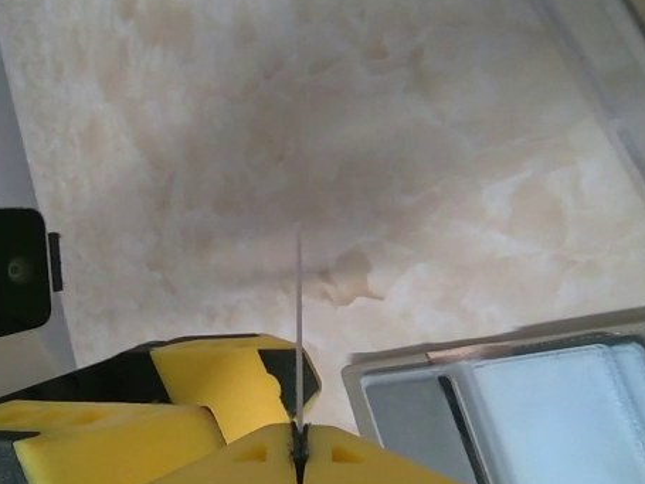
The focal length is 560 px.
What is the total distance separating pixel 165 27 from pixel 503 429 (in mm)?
317

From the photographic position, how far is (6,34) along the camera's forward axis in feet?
2.082

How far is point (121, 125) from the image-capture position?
44.9 cm

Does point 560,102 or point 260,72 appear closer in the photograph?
point 560,102

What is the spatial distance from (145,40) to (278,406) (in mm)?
315

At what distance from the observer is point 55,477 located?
10.7 centimetres

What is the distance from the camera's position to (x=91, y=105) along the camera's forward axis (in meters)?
0.487

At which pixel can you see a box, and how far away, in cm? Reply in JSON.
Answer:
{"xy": [640, 54], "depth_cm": 17.0}

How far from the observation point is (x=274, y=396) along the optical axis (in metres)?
0.172

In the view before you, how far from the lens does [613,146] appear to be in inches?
7.12

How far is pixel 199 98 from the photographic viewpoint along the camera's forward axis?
0.355 metres

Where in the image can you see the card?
(299, 297)

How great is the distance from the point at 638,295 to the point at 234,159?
0.229 meters

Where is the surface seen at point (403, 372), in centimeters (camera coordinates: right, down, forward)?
(3.7, 6.0, 25.6)

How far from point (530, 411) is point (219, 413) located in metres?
0.115

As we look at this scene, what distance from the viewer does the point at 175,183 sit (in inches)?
15.69

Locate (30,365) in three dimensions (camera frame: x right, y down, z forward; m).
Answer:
(-0.099, 0.042, 0.184)

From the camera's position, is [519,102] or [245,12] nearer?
[519,102]

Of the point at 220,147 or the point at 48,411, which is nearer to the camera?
the point at 48,411
